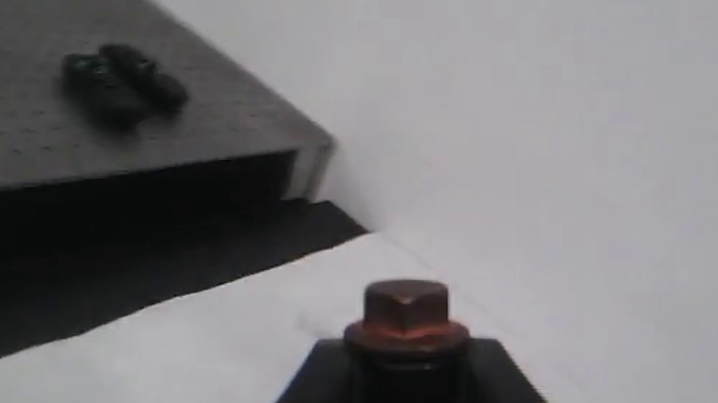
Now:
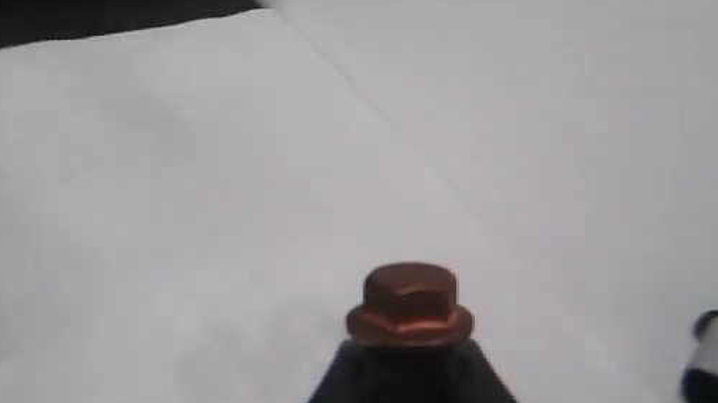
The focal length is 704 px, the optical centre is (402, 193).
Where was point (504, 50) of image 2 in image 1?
[601, 245]
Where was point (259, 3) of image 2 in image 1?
[365, 229]
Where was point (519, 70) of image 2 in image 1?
[621, 263]
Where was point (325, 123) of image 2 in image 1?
hidden
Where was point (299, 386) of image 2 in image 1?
out of view
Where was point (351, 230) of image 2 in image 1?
out of view
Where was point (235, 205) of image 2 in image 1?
out of view
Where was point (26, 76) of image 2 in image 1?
[159, 331]
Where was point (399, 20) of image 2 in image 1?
[494, 228]
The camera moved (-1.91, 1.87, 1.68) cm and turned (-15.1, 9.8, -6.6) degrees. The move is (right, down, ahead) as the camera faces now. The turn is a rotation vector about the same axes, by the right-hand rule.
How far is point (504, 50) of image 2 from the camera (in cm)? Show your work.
Match in image 1: (601, 245)
Lens distortion: small
With the camera's turn undone = (601, 245) rotated by (15.1, -9.8, 6.6) degrees = (481, 74)
Shift in y = 74 − 50 = 24 px
Pixels from centre = 74 − 193 = -119 px
Depth = (focal length × move down − pixels from centre × move ahead) ÷ shift = (704 × 1.87 − (-119) × 1.68) ÷ 24 = (1316.48 − (-199.92)) ÷ 24 = 1516.4 ÷ 24 = 63.2 cm
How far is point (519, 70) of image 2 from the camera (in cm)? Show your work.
Match in image 1: (621, 263)
Lens distortion: small
With the camera's turn undone = (621, 263) rotated by (15.1, -9.8, 6.6) degrees = (496, 94)
Shift in y = 94 − 70 = 24 px
Pixels from centre = 94 − 193 = -99 px
Depth = (focal length × move down − pixels from centre × move ahead) ÷ shift = (704 × 1.87 − (-99) × 1.68) ÷ 24 = (1316.48 − (-166.32)) ÷ 24 = 1482.8 ÷ 24 = 61.8 cm
